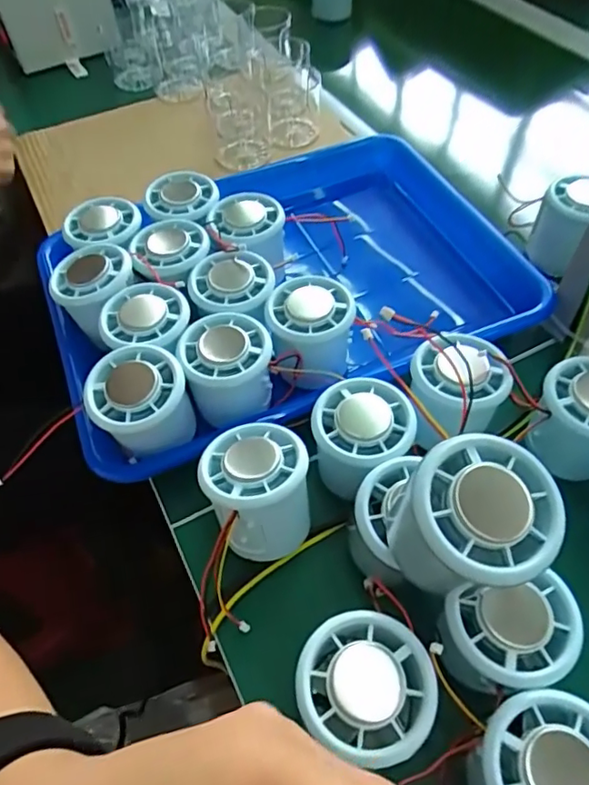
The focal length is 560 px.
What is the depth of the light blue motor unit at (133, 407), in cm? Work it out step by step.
Edge pixels: (82, 401), (191, 401)
Actual size ≈ 6.5 cm
Size in the image = 191 − 82 = 109 px
Distance = focal length × actual size / size in the image = 560 × 6.5 / 109 = 33.4 cm
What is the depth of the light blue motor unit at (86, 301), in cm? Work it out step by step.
Edge pixels: (123, 248), (89, 338)
Actual size ≈ 6.7 cm
Size in the image = √((123 − 89)² + (338 − 248)²) = 96 px
Distance = focal length × actual size / size in the image = 560 × 6.7 / 96 = 39.1 cm
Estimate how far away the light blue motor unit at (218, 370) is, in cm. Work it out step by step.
Edge pixels: (223, 313), (223, 428)
Actual size ≈ 7.3 cm
Size in the image = 428 − 313 = 115 px
Distance = focal length × actual size / size in the image = 560 × 7.3 / 115 = 35.5 cm
